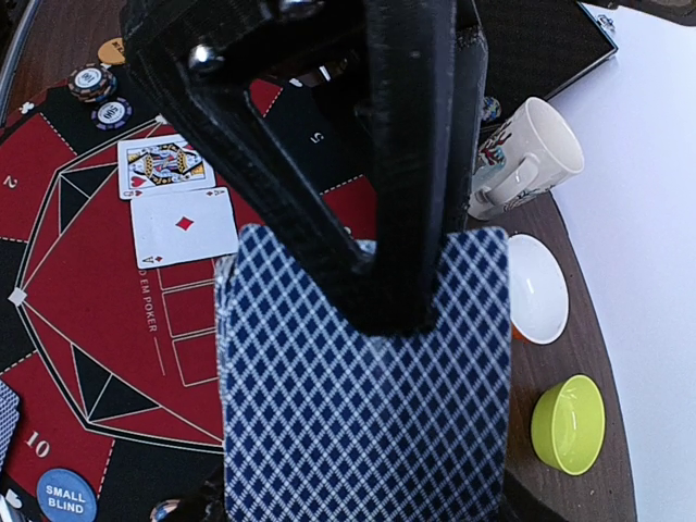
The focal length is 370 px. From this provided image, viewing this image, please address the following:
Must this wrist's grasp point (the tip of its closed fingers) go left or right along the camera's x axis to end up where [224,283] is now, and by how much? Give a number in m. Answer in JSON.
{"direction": "left", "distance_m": 0.028}

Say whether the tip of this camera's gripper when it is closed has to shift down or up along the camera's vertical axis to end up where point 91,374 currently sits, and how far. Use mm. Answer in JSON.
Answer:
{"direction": "down", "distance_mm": 29}

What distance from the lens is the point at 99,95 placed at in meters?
0.26

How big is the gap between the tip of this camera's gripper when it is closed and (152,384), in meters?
0.20

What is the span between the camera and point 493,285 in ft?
0.23

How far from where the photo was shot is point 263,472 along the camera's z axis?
2.48 inches

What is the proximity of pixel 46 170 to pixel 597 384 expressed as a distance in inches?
27.55

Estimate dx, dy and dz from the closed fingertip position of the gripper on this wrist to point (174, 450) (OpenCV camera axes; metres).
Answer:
(-0.129, 0.083, 0.126)

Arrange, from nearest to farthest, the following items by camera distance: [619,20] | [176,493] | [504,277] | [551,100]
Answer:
1. [504,277]
2. [176,493]
3. [619,20]
4. [551,100]

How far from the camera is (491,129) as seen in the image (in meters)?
0.47

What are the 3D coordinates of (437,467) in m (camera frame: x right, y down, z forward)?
(0.017, 0.042, 0.065)

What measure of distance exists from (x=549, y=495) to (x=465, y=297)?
1.447 feet

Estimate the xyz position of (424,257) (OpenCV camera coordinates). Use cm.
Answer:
(1.3, 0.0, 6.6)

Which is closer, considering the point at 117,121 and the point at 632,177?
the point at 117,121

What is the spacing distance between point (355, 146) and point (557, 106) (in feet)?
1.75

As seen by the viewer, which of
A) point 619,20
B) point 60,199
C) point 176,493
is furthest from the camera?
point 619,20

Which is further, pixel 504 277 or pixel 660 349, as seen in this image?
pixel 660 349

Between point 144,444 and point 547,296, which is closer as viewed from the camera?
point 144,444

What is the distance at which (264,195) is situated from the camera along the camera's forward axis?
0.07 metres

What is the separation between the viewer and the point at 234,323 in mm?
70

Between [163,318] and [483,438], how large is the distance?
9.78 inches

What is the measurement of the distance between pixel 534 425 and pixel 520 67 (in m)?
0.48

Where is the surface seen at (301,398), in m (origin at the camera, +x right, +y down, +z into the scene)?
(-0.010, 0.027, 0.068)

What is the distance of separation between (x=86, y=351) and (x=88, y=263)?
6.8 centimetres

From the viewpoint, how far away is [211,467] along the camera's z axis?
0.23 m

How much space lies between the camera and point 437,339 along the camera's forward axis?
6.9 cm

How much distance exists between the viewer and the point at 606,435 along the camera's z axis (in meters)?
0.41
